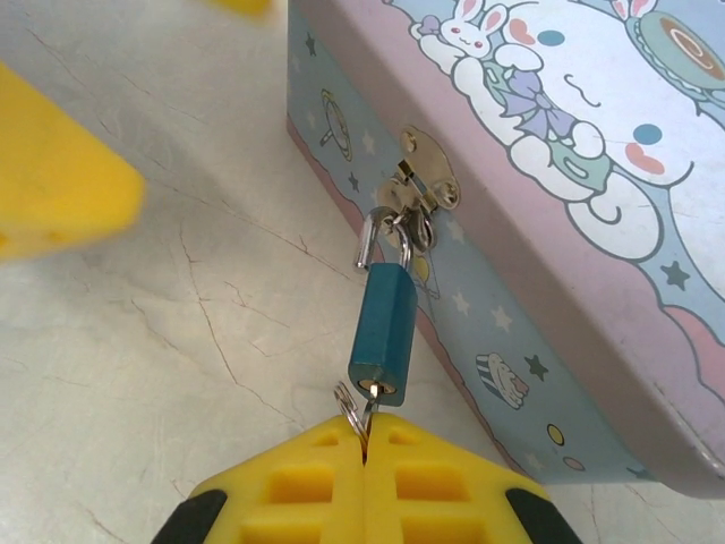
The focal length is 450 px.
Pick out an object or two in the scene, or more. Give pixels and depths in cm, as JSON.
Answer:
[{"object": "pale blue tin", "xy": [589, 217], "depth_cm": 9.0}, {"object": "padlock", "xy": [384, 331], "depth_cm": 8.8}, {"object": "key", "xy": [373, 392], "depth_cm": 9.0}, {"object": "latch", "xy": [421, 187], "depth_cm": 11.1}]

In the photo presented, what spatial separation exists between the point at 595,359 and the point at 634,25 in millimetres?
97

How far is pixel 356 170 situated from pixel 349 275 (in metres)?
0.04

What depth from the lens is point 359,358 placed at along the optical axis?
86 mm

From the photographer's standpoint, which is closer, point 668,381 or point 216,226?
point 668,381

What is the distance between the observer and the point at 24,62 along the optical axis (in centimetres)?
17.8

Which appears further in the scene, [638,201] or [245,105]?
[245,105]

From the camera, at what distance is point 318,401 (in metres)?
0.14

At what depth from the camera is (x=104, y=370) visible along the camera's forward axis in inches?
5.22

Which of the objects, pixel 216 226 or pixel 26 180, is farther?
pixel 216 226

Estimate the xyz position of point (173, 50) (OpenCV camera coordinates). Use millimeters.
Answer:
(-80, -98, 193)

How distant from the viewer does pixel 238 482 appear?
0.07 metres

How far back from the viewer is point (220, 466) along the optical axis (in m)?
0.13

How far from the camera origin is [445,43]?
0.11 m

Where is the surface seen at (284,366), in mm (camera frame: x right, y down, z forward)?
(-23, 30, 141)

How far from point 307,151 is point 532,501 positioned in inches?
5.66

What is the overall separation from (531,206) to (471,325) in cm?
4.2

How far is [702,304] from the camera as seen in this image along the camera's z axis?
0.09 metres
